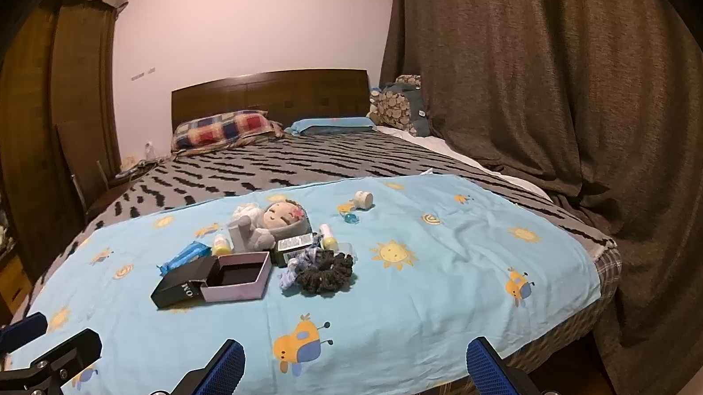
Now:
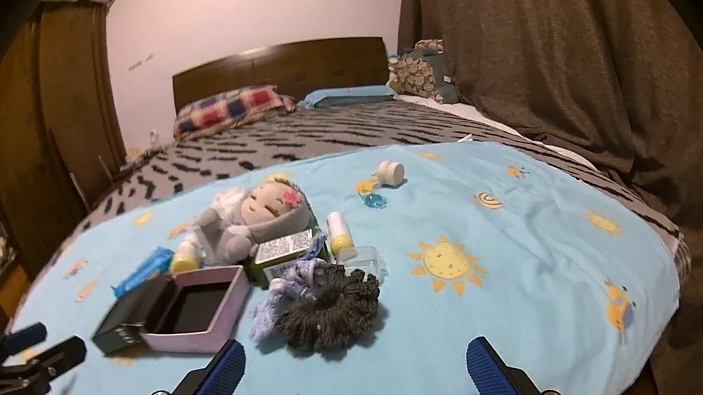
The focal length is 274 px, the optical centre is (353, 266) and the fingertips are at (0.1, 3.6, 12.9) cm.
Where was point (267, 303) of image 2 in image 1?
[288, 270]
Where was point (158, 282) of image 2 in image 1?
[208, 259]
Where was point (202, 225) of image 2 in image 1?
[240, 225]
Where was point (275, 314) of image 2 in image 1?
[295, 274]
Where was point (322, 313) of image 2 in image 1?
[322, 272]
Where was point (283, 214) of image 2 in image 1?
[293, 223]
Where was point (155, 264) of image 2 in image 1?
[194, 252]
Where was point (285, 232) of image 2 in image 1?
[294, 234]
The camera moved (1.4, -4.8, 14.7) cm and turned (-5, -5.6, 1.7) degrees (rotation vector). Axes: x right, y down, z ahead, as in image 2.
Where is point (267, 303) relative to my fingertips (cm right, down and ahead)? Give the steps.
In image 1: (288, 270)
Lens distortion: small
Without the rotation = (288, 270) rotated by (5, 5.6, -1.7) degrees = (315, 248)
Shift in y = 248 - 303 = -55 px
Pixels from centre = 248 - 266 = -18 px
Depth = (focal length * move down - pixels from centre * move ahead) / shift = (274 * (-4.8) - (-18) * 14.7) / (-55) = (-1315.2 - (-264.6)) / (-55) = -1050.6 / (-55) = 19.1 cm
Right of the camera ≈ -6.2 cm
Down from the camera ≈ 2.7 cm
Offset = (right, down, depth) - fingertips = (-6.2, 2.7, 19.1) - (0.1, 3.6, 12.9) = (-6.3, -0.9, 6.2) cm
Is that point where the fingertips would close? no
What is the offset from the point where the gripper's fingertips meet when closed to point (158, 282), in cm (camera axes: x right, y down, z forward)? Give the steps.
In image 1: (208, 259)
Lens distortion: too large to triangulate
Depth by eye ≈ 20.2 cm
Right of the camera ≈ -17.8 cm
Down from the camera ≈ 1.5 cm
Offset = (right, down, depth) - fingertips = (-17.8, 1.5, 20.2) - (0.1, 3.6, 12.9) = (-17.9, -2.1, 7.3) cm
Is that point where the fingertips would close? no
